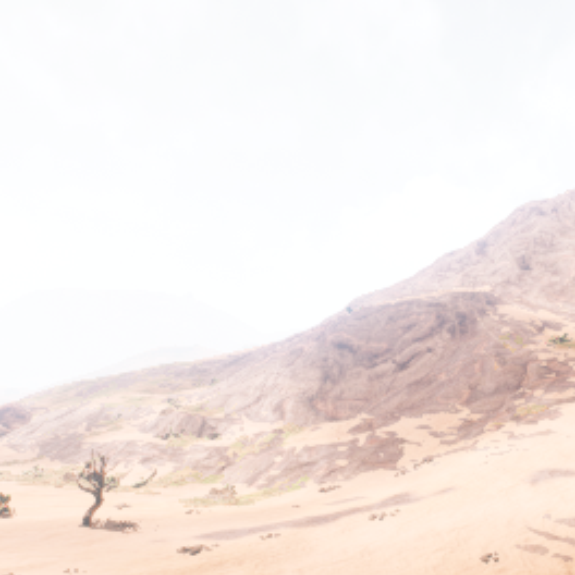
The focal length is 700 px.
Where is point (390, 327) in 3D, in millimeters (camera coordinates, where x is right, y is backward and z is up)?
(5858, -37824, -2306)

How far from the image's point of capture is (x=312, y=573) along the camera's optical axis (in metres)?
12.3

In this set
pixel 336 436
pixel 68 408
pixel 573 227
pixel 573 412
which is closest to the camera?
pixel 573 412

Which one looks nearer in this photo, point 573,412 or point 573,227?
point 573,412

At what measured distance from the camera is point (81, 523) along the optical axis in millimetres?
18575

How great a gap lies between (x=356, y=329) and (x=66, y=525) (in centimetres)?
2342

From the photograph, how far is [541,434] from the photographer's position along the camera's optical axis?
66.9 feet

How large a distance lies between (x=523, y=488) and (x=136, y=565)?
350 inches

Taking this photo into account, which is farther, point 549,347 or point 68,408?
point 68,408

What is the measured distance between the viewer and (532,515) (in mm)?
14285

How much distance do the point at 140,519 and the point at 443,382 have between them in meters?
15.0

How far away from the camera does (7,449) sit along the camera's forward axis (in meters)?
46.4

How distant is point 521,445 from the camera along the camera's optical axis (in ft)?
65.0

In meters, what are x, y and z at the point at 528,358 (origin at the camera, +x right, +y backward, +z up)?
(10.76, -29.40, -3.19)

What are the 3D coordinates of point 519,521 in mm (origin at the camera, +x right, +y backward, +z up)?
(5011, -14040, -5090)

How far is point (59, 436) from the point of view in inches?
1787

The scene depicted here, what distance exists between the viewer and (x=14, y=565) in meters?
13.8

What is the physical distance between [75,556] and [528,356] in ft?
69.9

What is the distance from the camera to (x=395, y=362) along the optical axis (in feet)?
118

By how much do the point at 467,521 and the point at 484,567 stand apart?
85.1 inches

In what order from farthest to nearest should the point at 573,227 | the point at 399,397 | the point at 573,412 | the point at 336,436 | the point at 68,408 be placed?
the point at 68,408, the point at 573,227, the point at 399,397, the point at 336,436, the point at 573,412

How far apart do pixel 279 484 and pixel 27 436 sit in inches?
1102

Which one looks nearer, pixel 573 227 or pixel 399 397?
pixel 399 397
